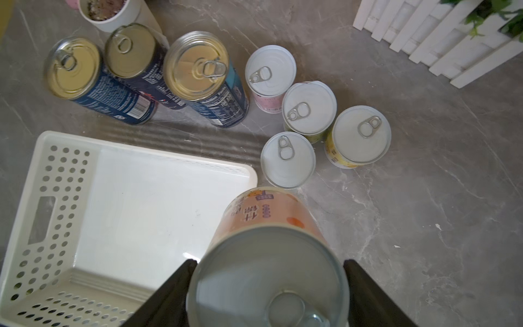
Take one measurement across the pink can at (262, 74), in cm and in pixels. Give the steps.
Physical size ≈ 7.3 cm
Edges: (245, 67), (290, 86)
Size in pixels = √((290 − 245)² + (86 − 67)²) = 49 px
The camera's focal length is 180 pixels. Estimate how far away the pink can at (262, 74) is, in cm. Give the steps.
Distance from the camera = focal length × physical size / size in pixels = 180 × 7.3 / 49 = 26.8 cm
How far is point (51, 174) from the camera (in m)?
0.292
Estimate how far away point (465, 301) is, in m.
0.267
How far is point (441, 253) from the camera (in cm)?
27.8
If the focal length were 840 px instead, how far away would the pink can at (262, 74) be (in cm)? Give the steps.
Distance from the camera = focal length × physical size / size in pixels = 840 × 7.3 / 49 = 125.1 cm
